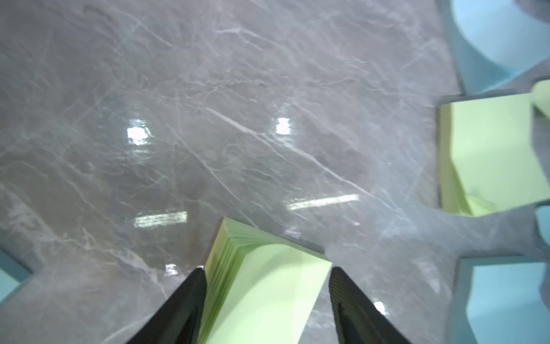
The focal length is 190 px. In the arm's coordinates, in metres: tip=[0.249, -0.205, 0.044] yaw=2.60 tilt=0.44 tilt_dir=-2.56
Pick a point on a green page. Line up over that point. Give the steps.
Green page: pixel (493, 178)
Spot straight below the gripper: (259, 246)
Gap right in the picture ≈ 0.171 m
Gap up in the picture ≈ 0.040 m
Picture right, in the arm's axes = (cos(yaw), sin(yaw)) = (cos(2.60), sin(2.60)) = (-0.857, 0.516)
Picture up, in the arm's axes = (-sin(yaw), cos(yaw)) = (-0.516, -0.857)
Move = gap right · picture right + gap up · picture up = 0.171 · (-0.857, 0.516) + 0.040 · (-0.516, -0.857) = (-0.167, 0.054) m
Target = tip + move = (0.249, -0.205) + (-0.167, 0.054) = (0.082, -0.151) m
Length of the move = √((-0.167)² + 0.054²) = 0.176 m
Lined up before moving (within 0.02 m)? 0.176 ≥ 0.02, so no
